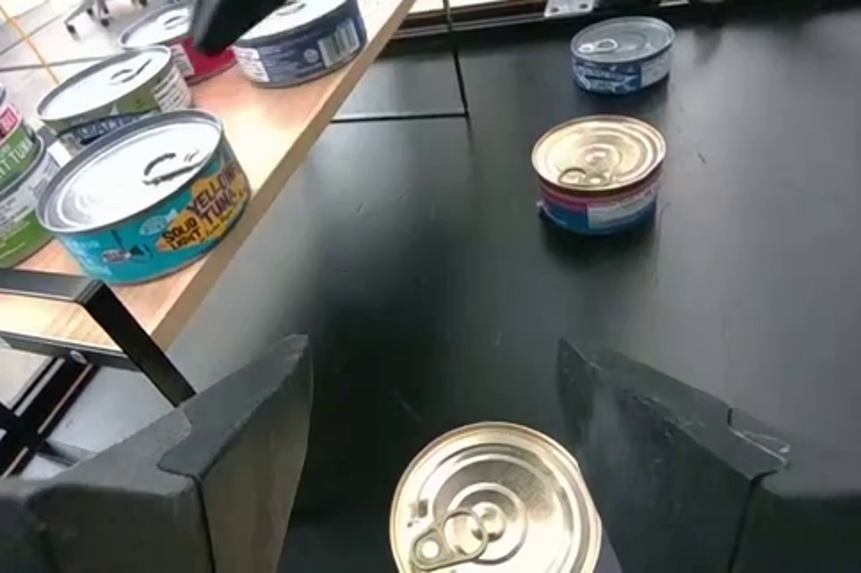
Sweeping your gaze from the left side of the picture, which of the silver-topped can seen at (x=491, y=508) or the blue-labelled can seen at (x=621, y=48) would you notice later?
The blue-labelled can.
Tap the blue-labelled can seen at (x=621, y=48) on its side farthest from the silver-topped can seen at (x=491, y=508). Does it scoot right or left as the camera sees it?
Left.
